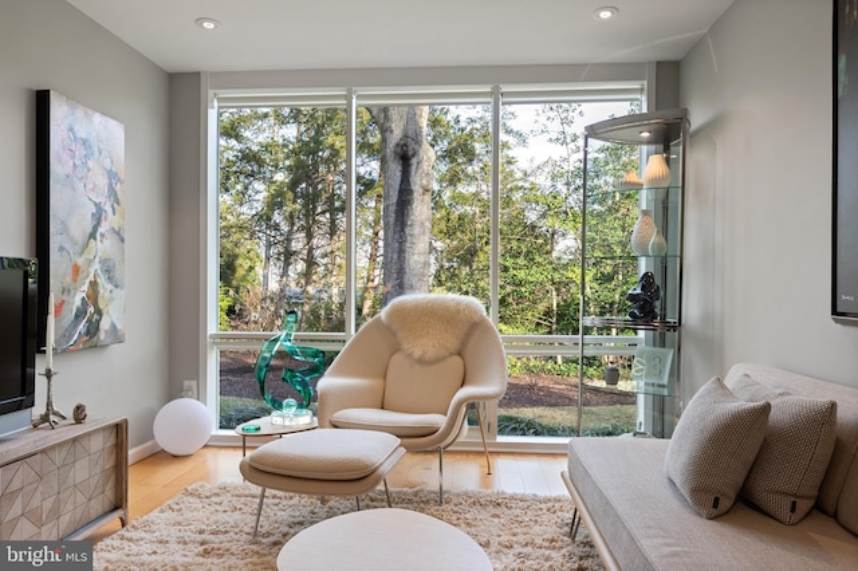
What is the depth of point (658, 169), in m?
3.393
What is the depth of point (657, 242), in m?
3.361
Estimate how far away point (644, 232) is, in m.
3.396
